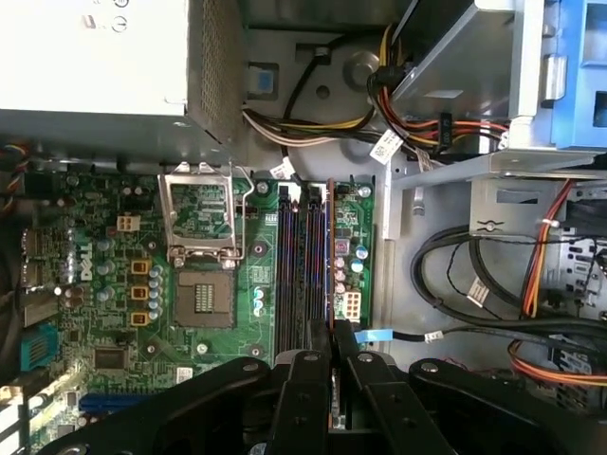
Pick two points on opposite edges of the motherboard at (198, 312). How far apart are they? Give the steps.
Actual size ≈ 23.6 cm
Edges: (31, 312), (370, 314)
Apparent size = √((370 - 31)² + (314 - 312)²) = 339 px
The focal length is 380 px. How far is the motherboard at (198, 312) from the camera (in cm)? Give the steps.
Distance from the camera = focal length × actual size / apparent size = 380 × 23.6 / 339 = 26.5 cm
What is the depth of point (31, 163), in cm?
24.2
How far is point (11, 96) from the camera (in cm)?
11.8
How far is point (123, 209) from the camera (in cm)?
26.1
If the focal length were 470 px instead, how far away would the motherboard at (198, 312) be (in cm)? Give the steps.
Distance from the camera = focal length × actual size / apparent size = 470 × 23.6 / 339 = 32.7 cm
